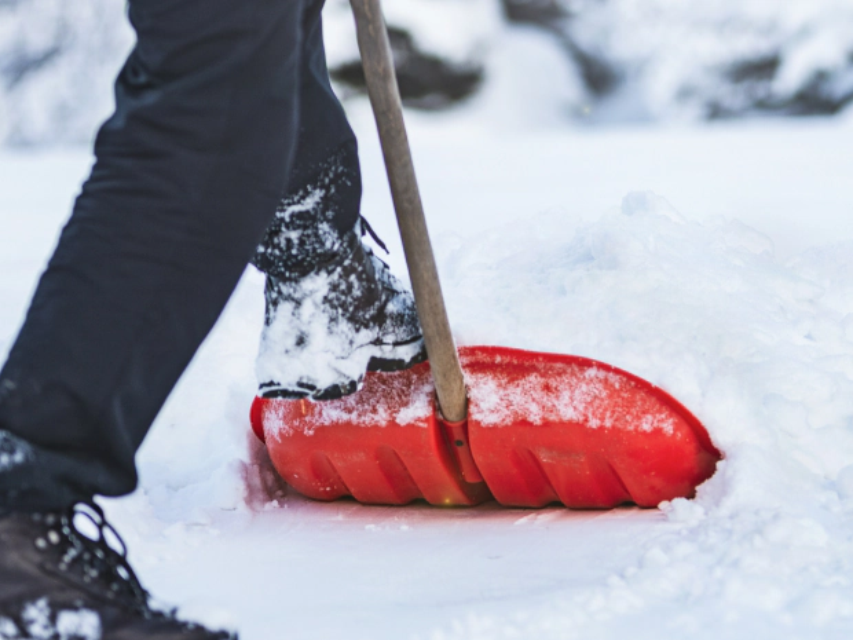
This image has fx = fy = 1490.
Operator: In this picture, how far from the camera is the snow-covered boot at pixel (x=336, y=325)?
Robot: 152.1 centimeters
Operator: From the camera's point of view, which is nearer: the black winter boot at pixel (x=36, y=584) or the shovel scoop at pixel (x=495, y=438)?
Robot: The black winter boot
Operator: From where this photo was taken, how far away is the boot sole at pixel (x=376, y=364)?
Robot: 156.9 centimeters
